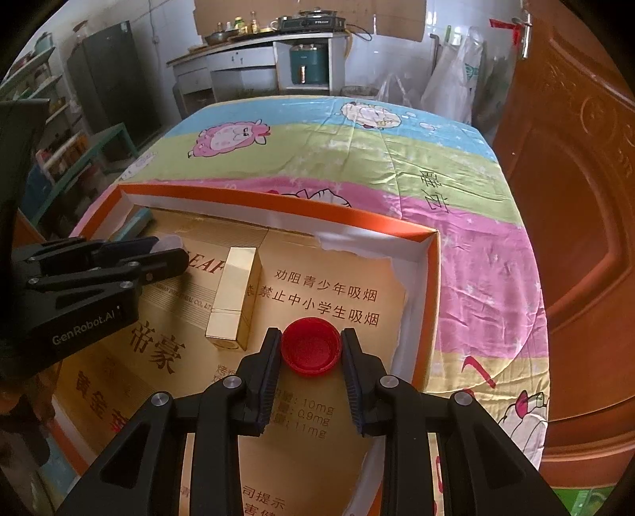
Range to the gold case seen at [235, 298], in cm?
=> Roughly 12.5cm from the viewpoint.
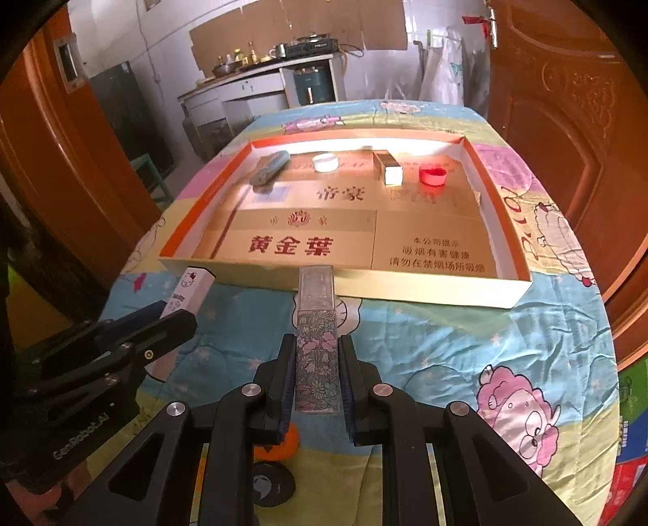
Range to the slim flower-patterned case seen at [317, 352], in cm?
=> Roughly 11.1cm from the viewpoint.
